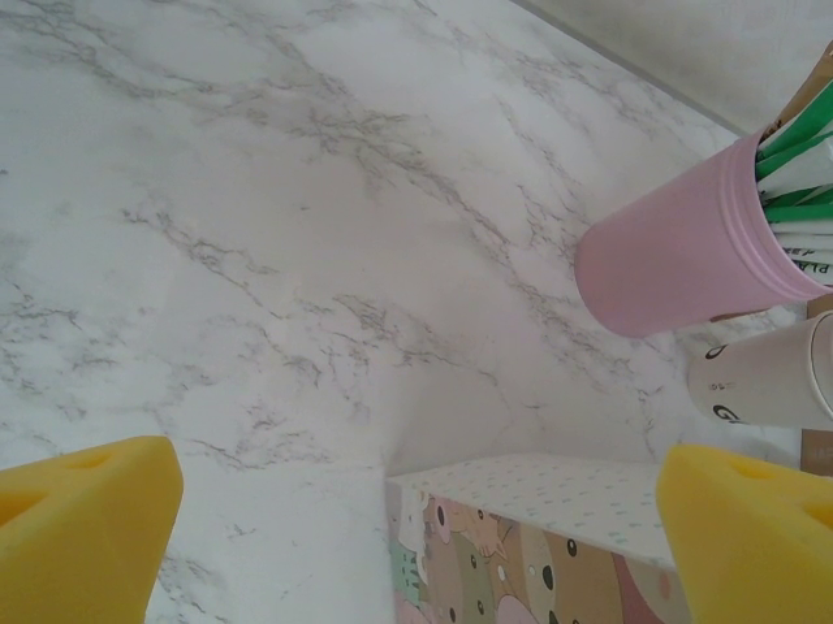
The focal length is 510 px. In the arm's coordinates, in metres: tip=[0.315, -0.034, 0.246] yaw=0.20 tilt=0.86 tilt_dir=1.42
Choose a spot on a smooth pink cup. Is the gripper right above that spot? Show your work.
Smooth pink cup: at (690, 254)
Going straight down, the gripper lands at: (276, 458)
Offset right in the image ~ 0.234 m
Offset up in the image ~ 0.129 m
Image right, in the arm's axes = (cos(yaw), sin(yaw)) = (cos(0.20), sin(0.20)) = (0.980, 0.199)
Image up, in the arm's axes = (-sin(yaw), cos(yaw)) = (-0.199, 0.980)
Move = offset right * image right + offset up * image up = 0.234 * (0.980, 0.199) + 0.129 * (-0.199, 0.980) = (0.204, 0.173) m
New position = tip + move = (0.315, -0.034) + (0.204, 0.173) = (0.519, 0.139) m
Distance to move = sqrt(0.204**2 + 0.173**2) = 0.267 m
Lined up (within 0.02 m)? 0.267 >= 0.02, so no
